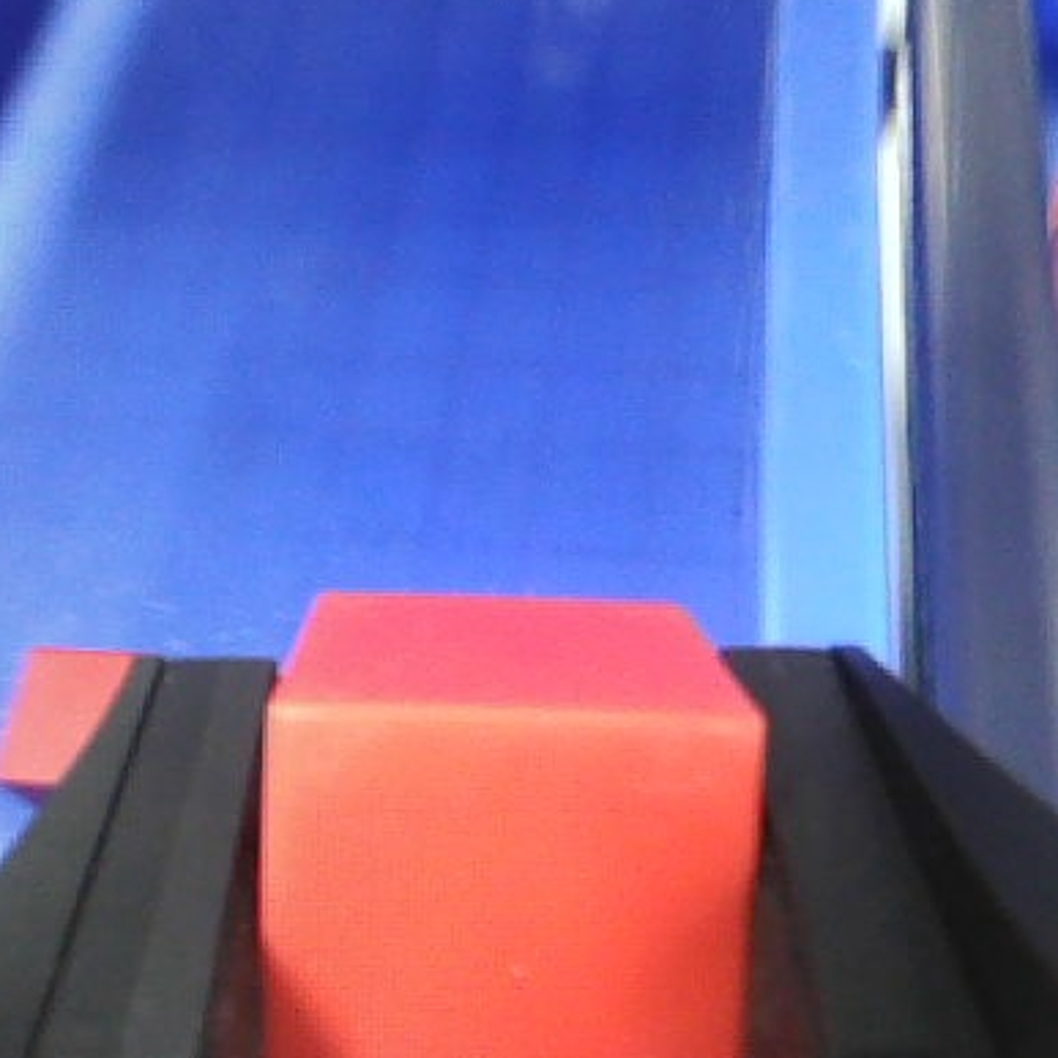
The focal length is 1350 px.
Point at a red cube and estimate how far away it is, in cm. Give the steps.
Location: (504, 829)
Opposite edges: (263, 835), (761, 835)
Span in pixels = 761 - 263 = 498 px
Real span ≈ 3.4 cm
Depth = focal length × real span / span in pixels = 1350 × 3.4 / 498 = 9.2 cm
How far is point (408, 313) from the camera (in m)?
0.425
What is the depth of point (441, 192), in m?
0.451
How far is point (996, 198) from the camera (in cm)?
39.3
